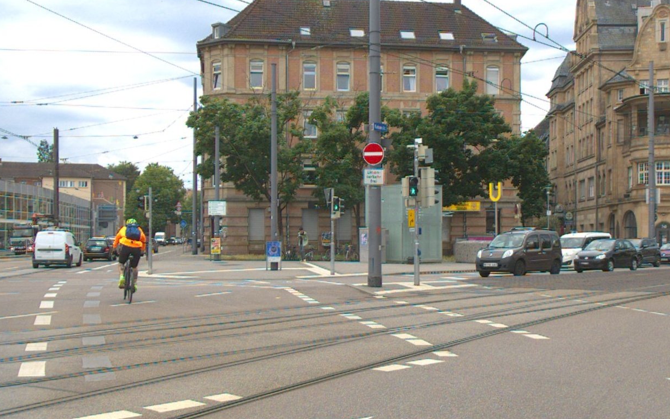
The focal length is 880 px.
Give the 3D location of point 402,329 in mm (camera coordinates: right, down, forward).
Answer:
(1053, 1770, 13636)

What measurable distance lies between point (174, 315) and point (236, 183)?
43677 mm

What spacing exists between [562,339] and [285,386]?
5422 millimetres

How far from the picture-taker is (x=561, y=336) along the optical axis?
12676 mm

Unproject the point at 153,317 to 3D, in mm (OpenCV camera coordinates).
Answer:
(-3297, 1876, 16184)

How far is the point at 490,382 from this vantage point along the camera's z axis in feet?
28.9

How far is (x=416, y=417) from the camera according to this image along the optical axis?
7.08m

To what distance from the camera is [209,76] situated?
67.9 meters

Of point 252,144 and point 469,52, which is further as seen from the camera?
point 469,52

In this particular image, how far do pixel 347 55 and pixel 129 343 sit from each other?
190 ft

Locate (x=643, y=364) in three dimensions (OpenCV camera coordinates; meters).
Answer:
(3.60, 1.72, 10.18)

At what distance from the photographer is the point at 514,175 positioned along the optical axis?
62295 mm

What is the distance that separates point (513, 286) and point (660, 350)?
14.6 metres

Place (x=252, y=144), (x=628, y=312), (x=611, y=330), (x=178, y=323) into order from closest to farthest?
(x=611, y=330) → (x=178, y=323) → (x=628, y=312) → (x=252, y=144)

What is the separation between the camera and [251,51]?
220ft

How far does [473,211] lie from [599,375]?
60006 mm

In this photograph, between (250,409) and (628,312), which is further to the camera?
(628,312)

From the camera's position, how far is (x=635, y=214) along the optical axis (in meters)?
71.0

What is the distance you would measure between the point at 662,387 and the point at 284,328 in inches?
262

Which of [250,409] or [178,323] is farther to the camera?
[178,323]

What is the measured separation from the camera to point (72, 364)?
32.4ft

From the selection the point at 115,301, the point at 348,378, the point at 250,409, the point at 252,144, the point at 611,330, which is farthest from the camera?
the point at 252,144

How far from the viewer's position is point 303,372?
917 centimetres
